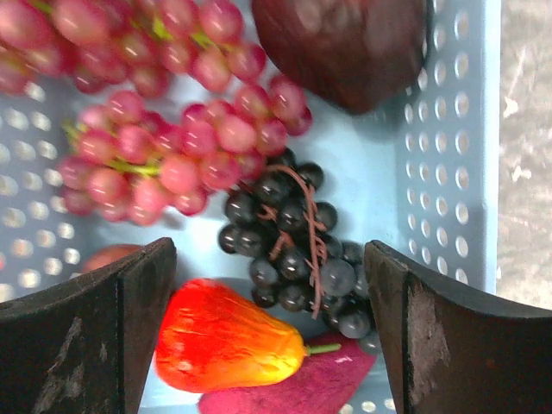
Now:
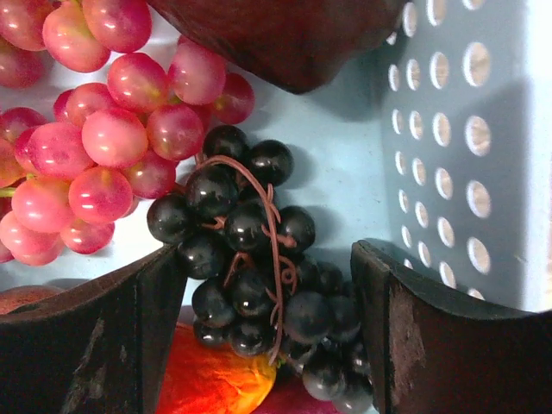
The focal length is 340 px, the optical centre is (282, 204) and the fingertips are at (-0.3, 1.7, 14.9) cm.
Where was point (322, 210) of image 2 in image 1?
[345, 208]
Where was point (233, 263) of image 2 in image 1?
[277, 244]
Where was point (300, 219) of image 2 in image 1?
[329, 211]
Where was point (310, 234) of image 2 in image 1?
[335, 221]
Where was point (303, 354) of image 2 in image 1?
[335, 304]
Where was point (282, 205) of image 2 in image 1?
[316, 204]
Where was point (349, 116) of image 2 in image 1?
[375, 140]
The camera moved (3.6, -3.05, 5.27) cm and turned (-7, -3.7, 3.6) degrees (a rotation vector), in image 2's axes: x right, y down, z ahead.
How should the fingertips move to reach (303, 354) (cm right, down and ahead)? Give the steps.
Same point in image 1: (335, 304)
Lens distortion: small
With the camera's turn undone = (335, 304) rotated by (7, 3.7, -3.6) degrees = (361, 257)
Shift in y = 257 - 354 = -97 px
Pixels from centre = 257 - 204 = 53 px
Depth = (focal length × move down - pixels from centre × move ahead) / shift = (340 × (-3.05) - 53 × 5.27) / (-97) = (-1037 - 279.31) / (-97) = -1316.31 / (-97) = 13.6 cm
Right of the camera = (x - centre x) × depth / focal length = (303 - 282) × 13.6 / 340 = 0.8 cm
Down from the camera = (y - centre y) × depth / focal length = (354 - 204) × 13.6 / 340 = 6.0 cm
Offset = (right, down, depth) - fingertips = (0.8, 6.0, 13.6) - (-0.3, 1.7, 14.9) = (1.1, 4.3, -1.3) cm
If I closed now, would that point be between the fingertips? maybe
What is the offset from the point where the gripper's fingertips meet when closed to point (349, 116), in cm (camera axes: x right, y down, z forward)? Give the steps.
Same point in image 1: (375, 140)
Lens distortion: small
With the camera's turn undone = (375, 140) rotated by (7, 3.7, -3.6) degrees = (397, 87)
Shift in x = 397 - 349 = 48 px
Pixels from centre = 397 - 282 = 115 px
Depth = (focal length × move right - pixels from centre × move ahead) / shift = (340 × 3.6 - 115 × 5.27) / 48 = (1224 - 606.05) / 48 = 617.95 / 48 = 12.9 cm
Right of the camera = (x - centre x) × depth / focal length = (349 - 282) × 12.9 / 340 = 2.5 cm
Down from the camera = (y - centre y) × depth / focal length = (116 - 204) × 12.9 / 340 = -3.3 cm
Offset = (right, down, depth) - fingertips = (2.5, -3.3, 12.9) - (-0.3, 1.7, 14.9) = (2.8, -5.0, -2.0) cm
If I closed now, would that point be between the fingertips? no
